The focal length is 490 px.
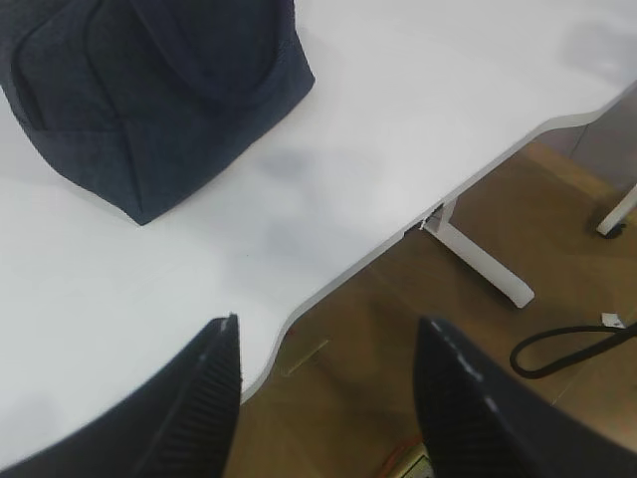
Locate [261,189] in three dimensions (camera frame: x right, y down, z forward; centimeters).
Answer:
(-4.6, -2.6, 38.8)

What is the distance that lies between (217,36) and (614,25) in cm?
47.3

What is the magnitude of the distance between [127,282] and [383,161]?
217 millimetres

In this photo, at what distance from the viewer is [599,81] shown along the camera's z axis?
19.35 inches

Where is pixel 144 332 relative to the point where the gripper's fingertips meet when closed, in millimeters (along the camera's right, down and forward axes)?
(-114, 38, 195)

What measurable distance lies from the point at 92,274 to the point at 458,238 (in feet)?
3.21

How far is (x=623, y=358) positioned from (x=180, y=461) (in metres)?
1.18

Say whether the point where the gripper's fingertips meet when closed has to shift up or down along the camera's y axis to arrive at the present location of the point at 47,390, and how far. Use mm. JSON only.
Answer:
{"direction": "down", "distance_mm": 68}

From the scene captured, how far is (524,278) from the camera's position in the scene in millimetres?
1149

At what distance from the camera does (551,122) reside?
0.46 m

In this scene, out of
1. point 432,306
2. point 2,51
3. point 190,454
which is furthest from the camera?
point 432,306

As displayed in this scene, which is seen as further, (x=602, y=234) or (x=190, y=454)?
(x=602, y=234)

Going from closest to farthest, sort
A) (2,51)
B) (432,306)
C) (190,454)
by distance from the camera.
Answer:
(190,454) < (2,51) < (432,306)

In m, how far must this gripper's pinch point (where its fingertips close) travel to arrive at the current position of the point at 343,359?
0.95

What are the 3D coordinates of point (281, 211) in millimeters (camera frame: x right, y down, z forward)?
(-29, -9, 374)

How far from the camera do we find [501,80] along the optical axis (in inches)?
18.89

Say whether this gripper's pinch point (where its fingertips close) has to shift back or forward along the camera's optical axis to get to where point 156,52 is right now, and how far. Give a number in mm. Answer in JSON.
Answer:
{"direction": "forward", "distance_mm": 167}

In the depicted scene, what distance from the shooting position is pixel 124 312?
0.32 metres

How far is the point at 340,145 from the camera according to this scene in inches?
16.44

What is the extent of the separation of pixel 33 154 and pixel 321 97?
0.833ft

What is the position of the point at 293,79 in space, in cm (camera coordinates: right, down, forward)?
(-2.1, -11.9, 40.7)

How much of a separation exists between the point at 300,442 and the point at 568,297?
26.64 inches

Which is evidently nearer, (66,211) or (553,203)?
(66,211)

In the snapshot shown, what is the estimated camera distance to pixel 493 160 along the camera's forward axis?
41.9cm

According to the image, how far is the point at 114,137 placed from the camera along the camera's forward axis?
0.32 meters

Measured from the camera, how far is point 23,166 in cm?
40.8

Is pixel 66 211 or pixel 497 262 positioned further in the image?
pixel 497 262
